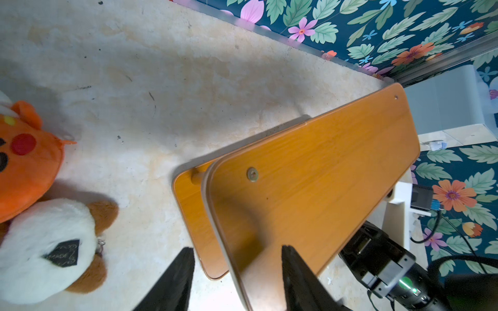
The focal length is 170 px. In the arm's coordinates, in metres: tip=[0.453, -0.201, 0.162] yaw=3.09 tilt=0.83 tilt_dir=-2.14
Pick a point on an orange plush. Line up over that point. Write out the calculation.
Orange plush: at (35, 159)
Where the gripper would land: (241, 254)
Error right in the picture ≈ -0.127 m
Error up in the picture ≈ 0.057 m
Picture right, in the arm's axes = (cos(yaw), sin(yaw)) = (cos(3.09), sin(3.09)) = (-0.999, 0.052)
Picture up, in the arm's axes = (-sin(yaw), cos(yaw)) = (-0.052, -0.999)
Move = error right * picture right + error up * picture up = -0.127 * (-0.999, 0.052) + 0.057 * (-0.052, -0.999) = (0.124, -0.064) m
Goal = tip + move = (0.453, -0.201) + (0.124, -0.064) = (0.577, -0.265) m
Distance to move = sqrt(0.124^2 + (-0.064)^2) = 0.140 m
Lined up before the move (within 0.02 m)? 0.140 >= 0.02, so no
